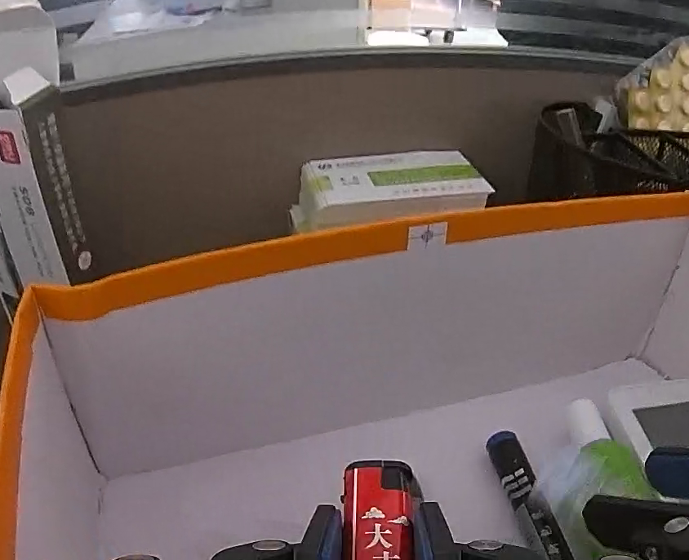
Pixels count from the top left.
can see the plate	no
range the point at (x=205, y=131) to the point at (x=312, y=175) (millimetres)	64
green bottle pixel	(x=599, y=473)
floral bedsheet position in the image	not in view
depth to the point at (x=327, y=525) (millimetres)	115
black marker position in the image	(x=519, y=490)
green-and-white carton position in the image	(x=395, y=184)
